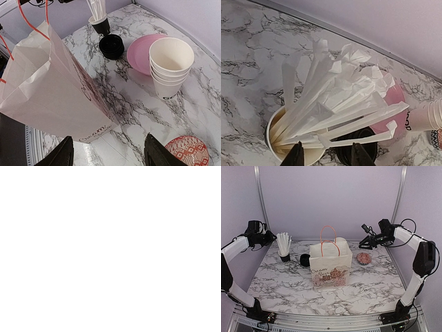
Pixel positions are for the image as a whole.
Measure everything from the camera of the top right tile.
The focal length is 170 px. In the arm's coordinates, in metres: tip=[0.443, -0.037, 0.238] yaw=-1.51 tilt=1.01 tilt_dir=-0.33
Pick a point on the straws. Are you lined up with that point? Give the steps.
Straws: pixel (333, 100)
Where the gripper would land, going straight down: (272, 144)
Error right in the image ≈ 0.026 m
Error up in the image ≈ 0.044 m
Image right, in the arm's axes = (cos(yaw), sin(yaw)) = (cos(-1.51), sin(-1.51)) = (0.061, -0.998)
Image up, in the arm's axes = (-sin(yaw), cos(yaw)) = (0.998, 0.061)
Move = error right × image right + error up × image up = 0.026 × (0.061, -0.998) + 0.044 × (0.998, 0.061) = (0.045, -0.023) m
New position = tip + move = (0.443, -0.037) + (0.045, -0.023) = (0.488, -0.060) m
Distance to move = √(0.045² + (-0.023)²) = 0.051 m
Lined up (within 0.02 m)? 0.051 ≥ 0.02, so no
